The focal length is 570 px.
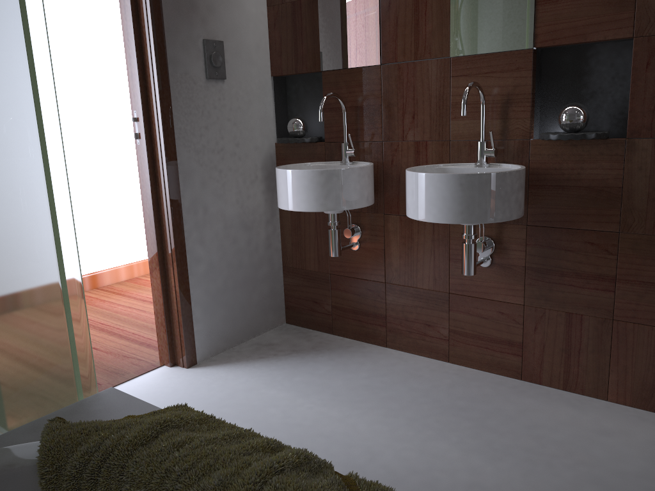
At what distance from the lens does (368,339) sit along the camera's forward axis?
2712 mm

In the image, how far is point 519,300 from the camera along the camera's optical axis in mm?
2216

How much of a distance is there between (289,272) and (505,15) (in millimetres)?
1566

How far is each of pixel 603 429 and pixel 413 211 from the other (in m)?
0.97

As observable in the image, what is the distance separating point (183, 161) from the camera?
7.86ft

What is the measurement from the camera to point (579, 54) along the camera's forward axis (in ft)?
6.63

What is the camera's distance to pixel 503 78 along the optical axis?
6.84ft

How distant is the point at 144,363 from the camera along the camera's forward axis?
2.59 m

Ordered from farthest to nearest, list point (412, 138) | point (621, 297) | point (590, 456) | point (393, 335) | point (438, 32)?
point (393, 335), point (412, 138), point (438, 32), point (621, 297), point (590, 456)

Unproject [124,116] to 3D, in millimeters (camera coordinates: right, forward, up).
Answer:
(-1398, 3905, 887)

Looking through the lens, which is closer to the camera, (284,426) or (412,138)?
(284,426)

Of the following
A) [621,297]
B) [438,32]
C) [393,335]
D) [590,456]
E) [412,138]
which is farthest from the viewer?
[393,335]

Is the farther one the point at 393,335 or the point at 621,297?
the point at 393,335

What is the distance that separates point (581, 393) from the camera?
2.14m

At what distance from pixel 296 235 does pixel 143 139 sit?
888 millimetres

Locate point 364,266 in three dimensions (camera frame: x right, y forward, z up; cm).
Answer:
(17, 264, -10)

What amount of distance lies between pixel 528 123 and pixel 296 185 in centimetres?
90

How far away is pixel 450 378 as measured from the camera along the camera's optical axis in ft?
7.62

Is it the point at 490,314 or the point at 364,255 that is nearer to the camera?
the point at 490,314

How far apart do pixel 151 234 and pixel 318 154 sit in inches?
33.2

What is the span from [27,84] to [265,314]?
189 cm

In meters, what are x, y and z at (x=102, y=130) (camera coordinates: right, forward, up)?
(-1.50, 3.78, 0.77)

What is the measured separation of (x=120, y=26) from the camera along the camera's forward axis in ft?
12.5
